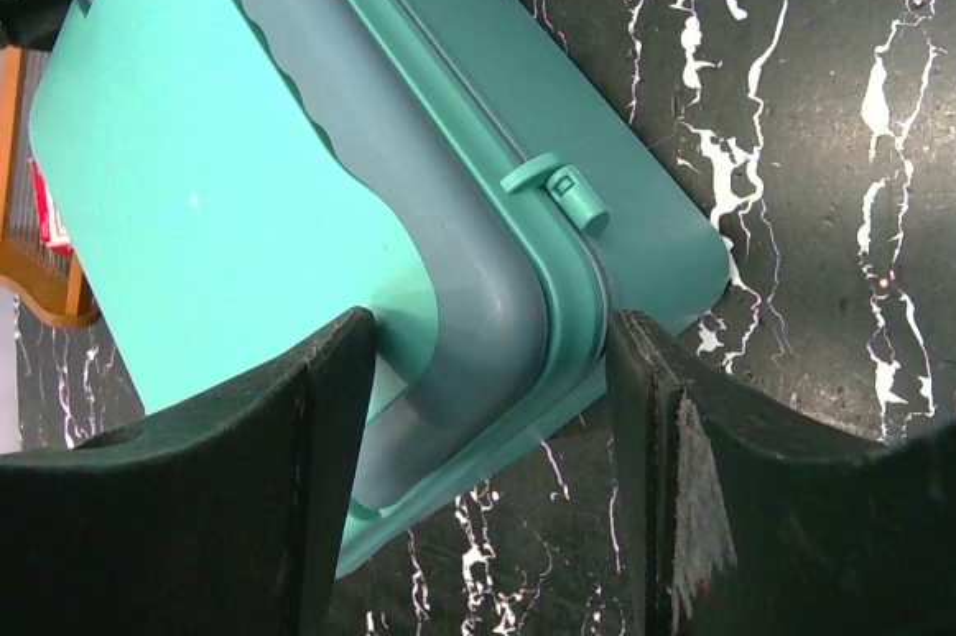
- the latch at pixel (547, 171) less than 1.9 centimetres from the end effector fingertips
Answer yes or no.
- no
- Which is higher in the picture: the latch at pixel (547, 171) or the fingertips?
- the latch at pixel (547, 171)
